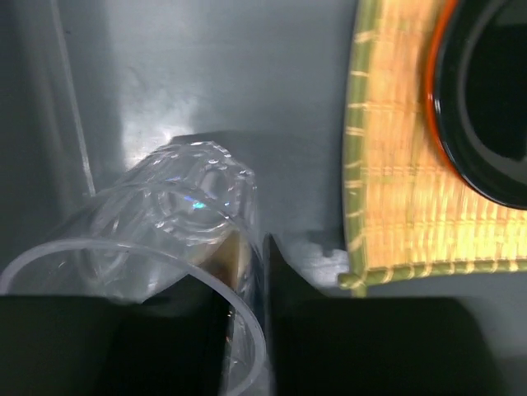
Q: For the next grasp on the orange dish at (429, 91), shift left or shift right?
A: right
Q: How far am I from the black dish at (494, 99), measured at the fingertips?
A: 15.4 cm
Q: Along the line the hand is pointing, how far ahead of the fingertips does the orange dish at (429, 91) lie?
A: 7.1 cm
